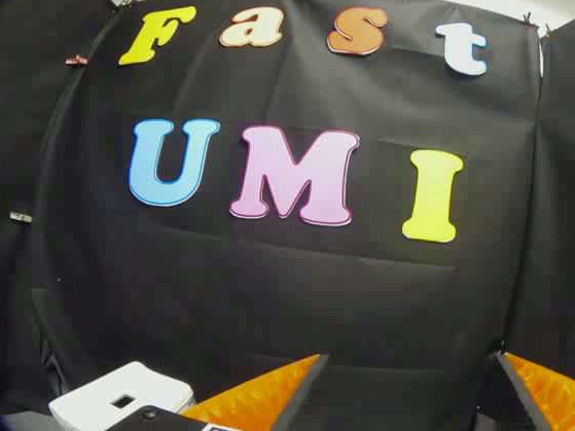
1. camera to point (376, 426) distance pls
(a) 2023 millimetres
(b) 1334 millimetres
(c) 880 millimetres
(d) 580 millimetres
(c) 880 millimetres
2. camera to point (441, 70) distance pls
(a) 230 millimetres
(b) 954 millimetres
(c) 469 millimetres
(b) 954 millimetres
3. camera to point (227, 249) distance pls
(a) 663 millimetres
(b) 983 millimetres
(b) 983 millimetres
